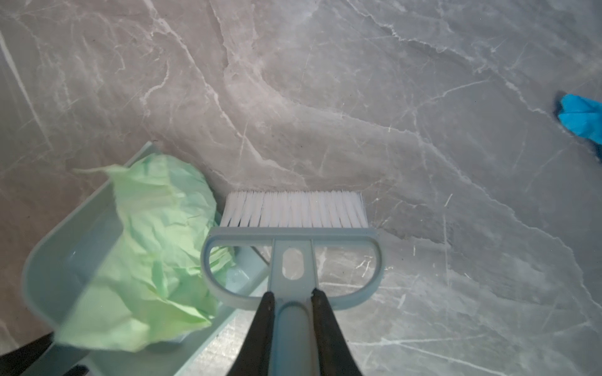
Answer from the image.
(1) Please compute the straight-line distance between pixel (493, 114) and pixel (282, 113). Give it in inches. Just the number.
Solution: 7.0
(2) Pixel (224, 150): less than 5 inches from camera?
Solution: nope
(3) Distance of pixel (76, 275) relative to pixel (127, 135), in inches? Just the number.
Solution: 4.1
